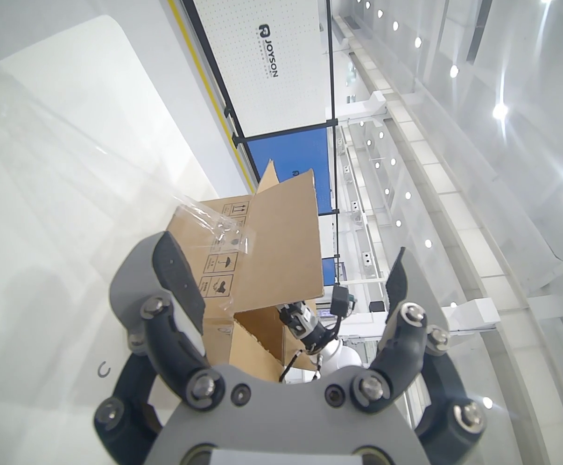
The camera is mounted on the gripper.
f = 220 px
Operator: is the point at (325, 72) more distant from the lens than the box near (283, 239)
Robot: yep
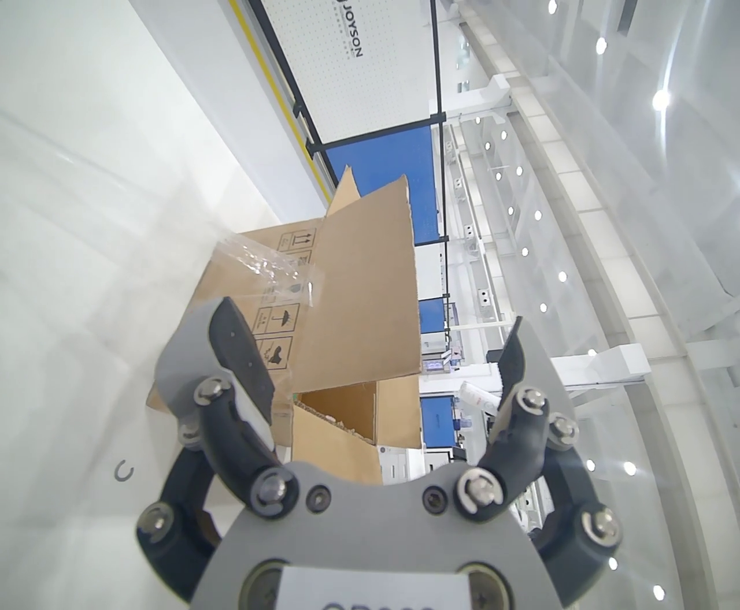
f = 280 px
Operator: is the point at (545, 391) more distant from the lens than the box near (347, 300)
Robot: nope
